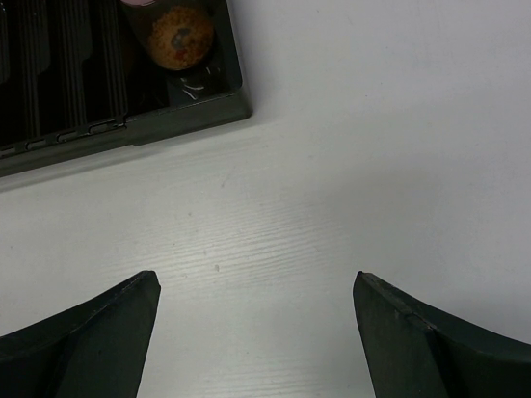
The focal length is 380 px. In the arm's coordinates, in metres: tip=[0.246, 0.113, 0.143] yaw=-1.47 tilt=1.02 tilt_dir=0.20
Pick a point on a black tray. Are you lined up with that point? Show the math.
Black tray: at (55, 83)
Going straight down, the gripper lands at: (288, 282)
Gap right in the picture: about -0.207 m
Gap up in the picture: about 0.179 m
Picture right, in the arm's axes = (cos(yaw), sin(yaw)) = (cos(-1.47), sin(-1.47)) = (0.101, -0.995)
Picture up, in the arm's axes = (-sin(yaw), cos(yaw)) = (0.995, 0.101)
Move = gap right * picture right + gap up * picture up = -0.207 * (0.101, -0.995) + 0.179 * (0.995, 0.101) = (0.157, 0.224) m
Target = tip + move = (0.246, 0.113) + (0.157, 0.224) = (0.403, 0.337) m
Length of the move = sqrt(0.157^2 + 0.224^2) = 0.274 m
Lined up (within 0.02 m)? 0.274 >= 0.02, so no
